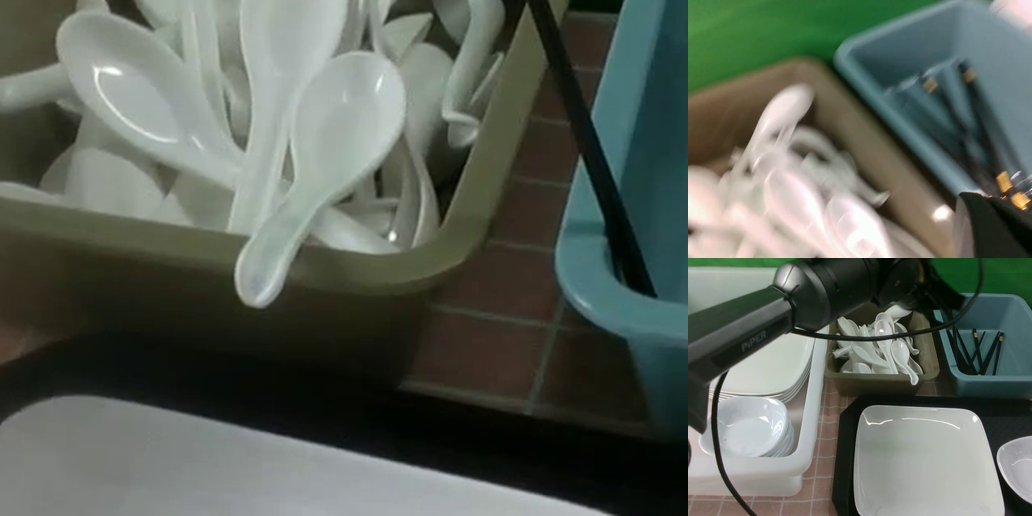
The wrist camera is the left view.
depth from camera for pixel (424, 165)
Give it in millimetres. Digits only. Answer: 523
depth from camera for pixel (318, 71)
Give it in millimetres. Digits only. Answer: 540
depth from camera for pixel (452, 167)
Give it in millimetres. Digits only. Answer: 561
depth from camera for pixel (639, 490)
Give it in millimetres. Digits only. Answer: 473
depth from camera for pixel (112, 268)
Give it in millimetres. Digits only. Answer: 471
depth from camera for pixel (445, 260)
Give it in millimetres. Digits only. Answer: 436
